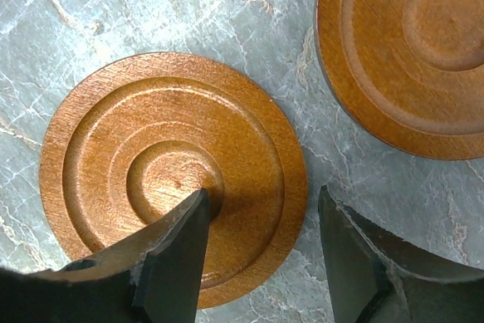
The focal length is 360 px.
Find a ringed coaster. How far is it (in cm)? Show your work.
Location: (168, 128)
Endpoints: (50, 124), (302, 221)
Apparent span = sqrt((302 - 50)^2 + (221 - 124)^2) = 270 px
Real span ≈ 10.9 cm
Depth = focal length * real span / apparent span = 360 * 10.9 / 270 = 14.5 cm
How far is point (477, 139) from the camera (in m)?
0.139
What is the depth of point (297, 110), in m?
0.150
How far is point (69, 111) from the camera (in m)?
0.140
